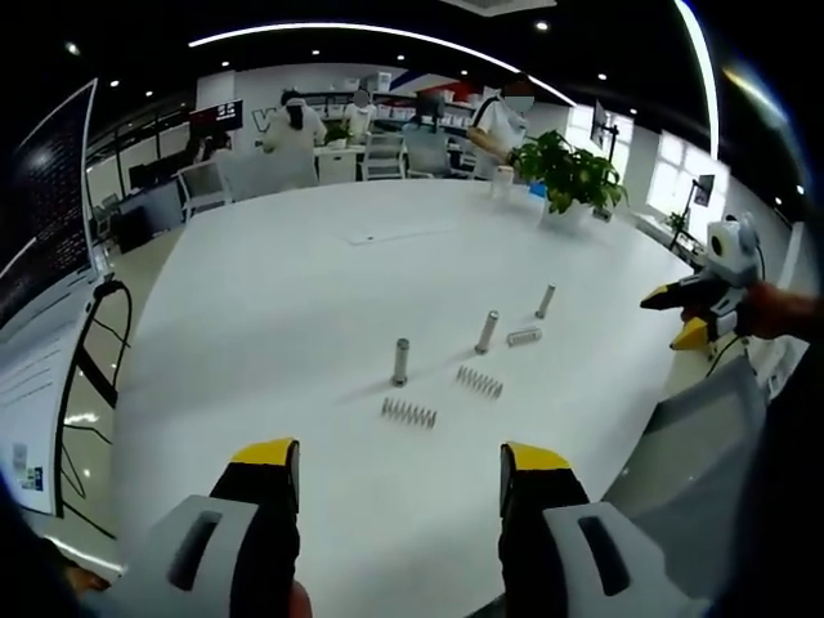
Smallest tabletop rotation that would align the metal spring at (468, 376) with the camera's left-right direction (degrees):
32
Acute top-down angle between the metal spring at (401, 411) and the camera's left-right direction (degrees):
14
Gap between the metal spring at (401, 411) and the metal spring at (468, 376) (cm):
5
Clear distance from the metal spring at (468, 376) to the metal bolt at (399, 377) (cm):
6
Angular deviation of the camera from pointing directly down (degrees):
52
